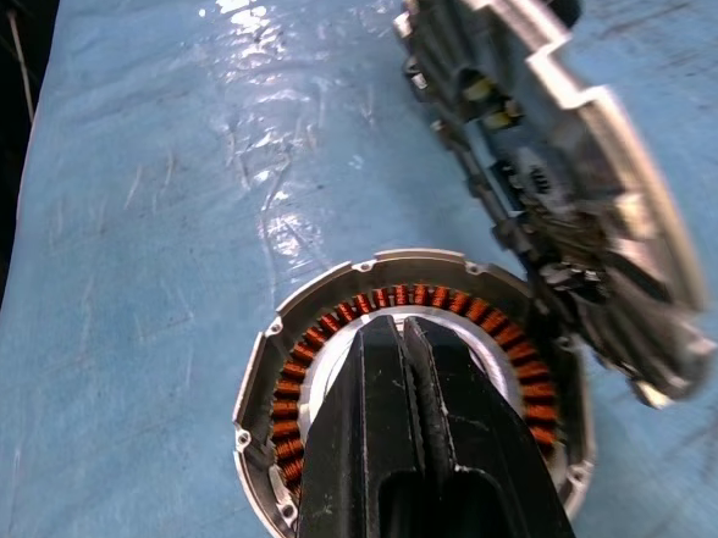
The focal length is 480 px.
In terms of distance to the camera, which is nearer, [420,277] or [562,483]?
[562,483]

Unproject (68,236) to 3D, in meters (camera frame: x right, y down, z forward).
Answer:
(-0.149, -0.017, 0.241)

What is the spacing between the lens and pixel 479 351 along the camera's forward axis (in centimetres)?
13.5

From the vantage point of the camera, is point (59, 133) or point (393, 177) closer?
point (393, 177)

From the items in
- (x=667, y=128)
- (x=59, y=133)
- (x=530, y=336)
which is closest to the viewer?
(x=530, y=336)

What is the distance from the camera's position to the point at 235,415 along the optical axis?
129mm

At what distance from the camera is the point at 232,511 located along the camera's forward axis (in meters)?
0.15

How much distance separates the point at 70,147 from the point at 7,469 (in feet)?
0.65

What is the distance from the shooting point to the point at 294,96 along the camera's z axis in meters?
0.28

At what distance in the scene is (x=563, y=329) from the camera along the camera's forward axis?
0.409ft

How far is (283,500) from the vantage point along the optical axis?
12.1cm

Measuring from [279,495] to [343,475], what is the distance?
73 mm

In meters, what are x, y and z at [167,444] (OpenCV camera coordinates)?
(-0.067, 0.062, 0.165)

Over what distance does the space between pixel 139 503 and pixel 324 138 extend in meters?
0.18

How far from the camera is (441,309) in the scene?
145 mm

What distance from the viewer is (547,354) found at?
0.13 m

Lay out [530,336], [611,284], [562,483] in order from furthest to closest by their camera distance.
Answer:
[530,336], [562,483], [611,284]

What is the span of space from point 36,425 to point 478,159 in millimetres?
186

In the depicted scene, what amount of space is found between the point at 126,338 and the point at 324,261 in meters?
0.09

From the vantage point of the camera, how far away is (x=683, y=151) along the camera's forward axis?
7.93 inches

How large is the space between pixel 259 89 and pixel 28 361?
190mm

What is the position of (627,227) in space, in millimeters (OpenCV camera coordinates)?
(38, -6, 70)

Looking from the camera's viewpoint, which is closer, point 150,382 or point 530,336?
point 530,336
